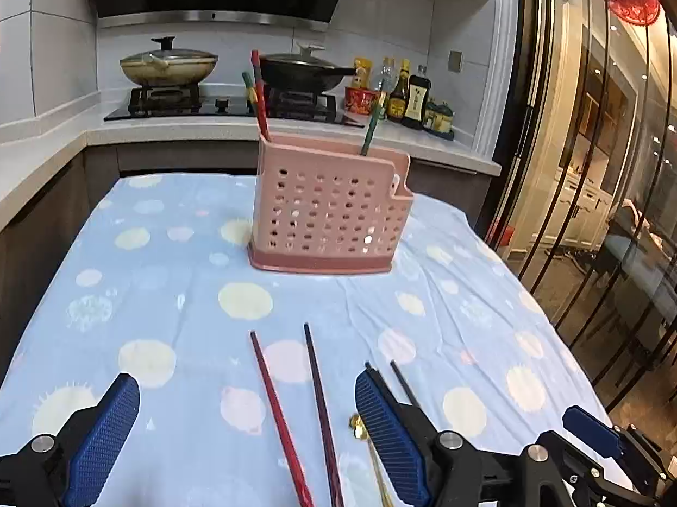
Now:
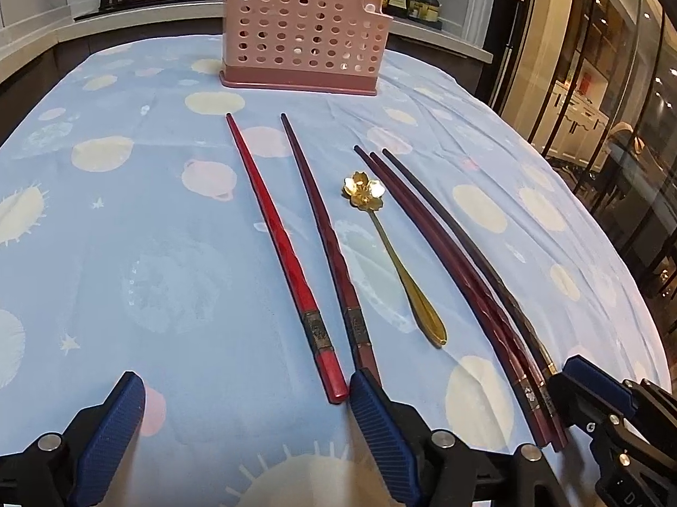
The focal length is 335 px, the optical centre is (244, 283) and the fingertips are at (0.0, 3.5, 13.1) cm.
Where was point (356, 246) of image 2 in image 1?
[353, 477]
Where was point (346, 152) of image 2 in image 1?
[358, 371]
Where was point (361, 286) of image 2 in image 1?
out of view
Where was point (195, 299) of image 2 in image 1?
out of view
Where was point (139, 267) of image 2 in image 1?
[192, 496]
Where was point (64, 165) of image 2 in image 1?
[112, 368]
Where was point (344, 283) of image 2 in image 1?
out of view
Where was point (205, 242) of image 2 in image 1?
[240, 477]
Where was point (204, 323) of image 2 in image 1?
out of view
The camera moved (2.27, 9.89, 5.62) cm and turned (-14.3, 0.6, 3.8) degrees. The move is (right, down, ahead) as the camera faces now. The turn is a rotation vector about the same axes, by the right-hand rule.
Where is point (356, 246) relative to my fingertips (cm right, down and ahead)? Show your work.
In image 1: (353, 477)
Lens distortion: too large to triangulate
Depth by eye ≈ 17.1 cm
Right of the camera ≈ 5.9 cm
Down from the camera ≈ -2.0 cm
Offset = (right, down, depth) - fingertips = (5.9, -2.0, 17.1) - (0.0, 3.5, 13.1) = (5.9, -5.5, 4.0) cm
Would the fingertips close on that exact spot? no
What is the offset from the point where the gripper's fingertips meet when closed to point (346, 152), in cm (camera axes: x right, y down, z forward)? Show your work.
In image 1: (358, 371)
Lens distortion: too large to triangulate
Depth by eye ≈ 23.1 cm
Right of the camera ≈ 7.7 cm
Down from the camera ≈ -9.9 cm
Offset = (right, down, depth) - fingertips = (7.7, -9.9, 23.1) - (0.0, 3.5, 13.1) = (7.7, -13.4, 10.0) cm
Would the fingertips close on that exact spot? no
